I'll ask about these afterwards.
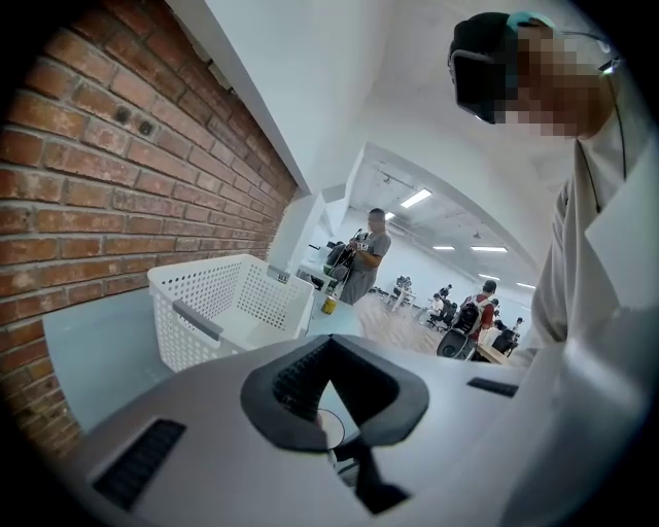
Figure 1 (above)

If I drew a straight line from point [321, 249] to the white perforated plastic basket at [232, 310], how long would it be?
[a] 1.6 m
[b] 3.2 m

a

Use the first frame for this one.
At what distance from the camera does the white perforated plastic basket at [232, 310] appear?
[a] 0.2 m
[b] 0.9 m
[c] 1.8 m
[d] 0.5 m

d

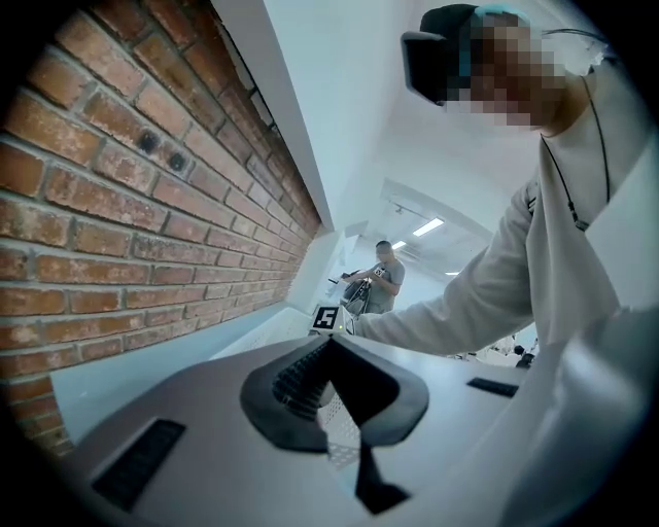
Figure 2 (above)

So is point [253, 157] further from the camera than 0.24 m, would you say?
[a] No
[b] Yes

b

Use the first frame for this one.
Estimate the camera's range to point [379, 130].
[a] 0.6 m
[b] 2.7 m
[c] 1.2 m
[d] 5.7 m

c

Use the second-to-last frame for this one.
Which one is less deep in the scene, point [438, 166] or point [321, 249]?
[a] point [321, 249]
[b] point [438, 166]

b

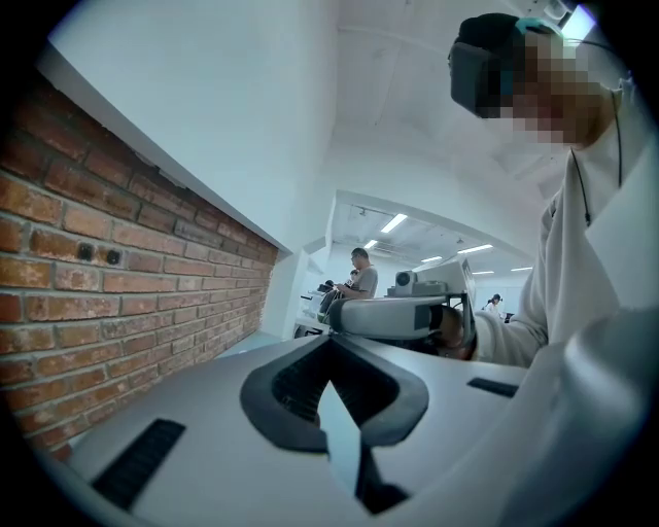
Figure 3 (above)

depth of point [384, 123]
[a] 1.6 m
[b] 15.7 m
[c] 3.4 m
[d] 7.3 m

a

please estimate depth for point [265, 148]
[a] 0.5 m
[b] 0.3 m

a

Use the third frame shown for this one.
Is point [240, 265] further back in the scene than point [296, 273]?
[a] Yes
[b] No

b

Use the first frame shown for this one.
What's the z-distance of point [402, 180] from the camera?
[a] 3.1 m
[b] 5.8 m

a

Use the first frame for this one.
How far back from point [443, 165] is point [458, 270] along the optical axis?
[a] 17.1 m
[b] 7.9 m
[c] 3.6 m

c

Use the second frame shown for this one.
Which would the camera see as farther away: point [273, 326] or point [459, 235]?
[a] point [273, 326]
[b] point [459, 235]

b

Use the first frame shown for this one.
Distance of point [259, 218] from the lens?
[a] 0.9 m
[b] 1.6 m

a

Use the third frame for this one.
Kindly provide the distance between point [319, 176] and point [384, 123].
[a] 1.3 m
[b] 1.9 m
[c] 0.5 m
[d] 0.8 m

a

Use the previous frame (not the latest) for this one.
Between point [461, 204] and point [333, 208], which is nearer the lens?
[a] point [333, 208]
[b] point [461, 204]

a

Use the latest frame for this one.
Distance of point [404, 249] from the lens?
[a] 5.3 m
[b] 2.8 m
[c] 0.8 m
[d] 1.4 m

a

